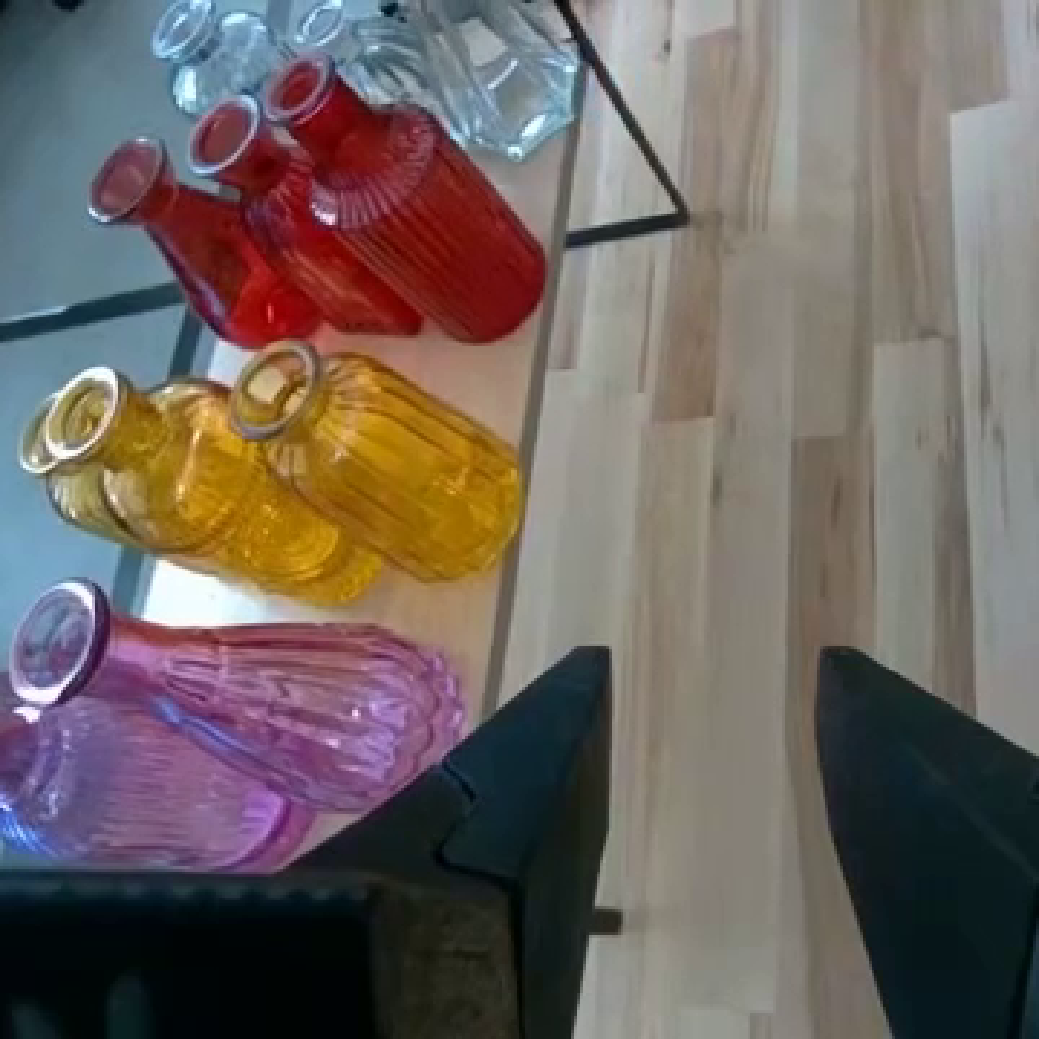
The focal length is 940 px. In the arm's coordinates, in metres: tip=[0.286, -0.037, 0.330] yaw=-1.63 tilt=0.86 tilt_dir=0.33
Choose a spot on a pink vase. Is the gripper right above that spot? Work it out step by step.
Pink vase: pixel (99, 792)
Spot straight below the gripper: (995, 879)
Offset right in the picture ≈ -0.243 m
Offset up in the picture ≈ 0.019 m
Picture right, in the arm's axes = (cos(yaw), sin(yaw)) = (cos(-1.63), sin(-1.63)) = (-0.059, -0.998)
Picture up, in the arm's axes = (-sin(yaw), cos(yaw)) = (0.998, -0.059)
Move = offset right · picture right + offset up · picture up = -0.243 · (-0.059, -0.998) + 0.019 · (0.998, -0.059) = (0.033, 0.241) m
Goal = tip + move = (0.286, -0.037) + (0.033, 0.241) = (0.319, 0.204) m
Length of the move = √(0.033² + 0.241²) = 0.243 m
Lined up (within 0.02 m)? 0.243 ≥ 0.02, so no
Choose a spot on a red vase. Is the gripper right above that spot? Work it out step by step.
Red vase: pixel (408, 200)
Spot straight below the gripper: (995, 879)
Offset right in the picture ≈ -0.147 m
Offset up in the picture ≈ 0.223 m
Picture right, in the arm's axes = (cos(yaw), sin(yaw)) = (cos(-1.63), sin(-1.63)) = (-0.059, -0.998)
Picture up, in the arm's axes = (-sin(yaw), cos(yaw)) = (0.998, -0.059)
Move = offset right · picture right + offset up · picture up = -0.147 · (-0.059, -0.998) + 0.223 · (0.998, -0.059) = (0.231, 0.134) m
Goal = tip + move = (0.286, -0.037) + (0.231, 0.134) = (0.517, 0.097) m
Length of the move = √(0.231² + 0.134²) = 0.267 m
Lined up (within 0.02 m)? 0.267 ≥ 0.02, so no
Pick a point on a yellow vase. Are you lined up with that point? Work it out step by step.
Yellow vase: pixel (393, 463)
Spot straight below the gripper: (995, 879)
Offset right in the picture ≈ -0.151 m
Offset up in the picture ≈ 0.121 m
Picture right, in the arm's axes = (cos(yaw), sin(yaw)) = (cos(-1.63), sin(-1.63)) = (-0.059, -0.998)
Picture up, in the arm's axes = (-sin(yaw), cos(yaw)) = (0.998, -0.059)
Move = offset right · picture right + offset up · picture up = -0.151 · (-0.059, -0.998) + 0.121 · (0.998, -0.059) = (0.130, 0.144) m
Goal = tip + move = (0.286, -0.037) + (0.130, 0.144) = (0.416, 0.107) m
Length of the move = √(0.130² + 0.144²) = 0.194 m
Lined up (within 0.02 m)? 0.194 ≥ 0.02, so no
